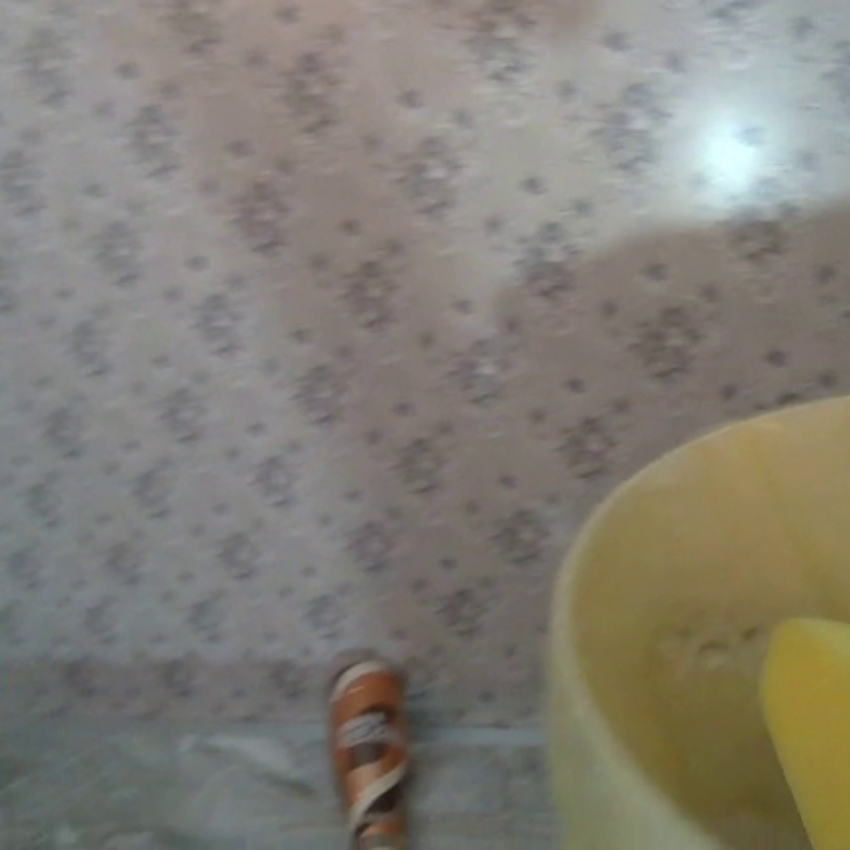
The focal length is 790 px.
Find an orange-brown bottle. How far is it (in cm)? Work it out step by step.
Location: (368, 750)
Edges: (331, 752), (409, 748)
Size in the image = sqrt((409 - 331)^2 + (752 - 748)^2) = 78 px
Real size: about 5.7 cm
Distance from the camera = focal length * real size / size in the image = 790 * 5.7 / 78 = 57.7 cm
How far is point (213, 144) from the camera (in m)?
0.50
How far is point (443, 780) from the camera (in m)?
0.58
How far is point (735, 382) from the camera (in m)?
0.47
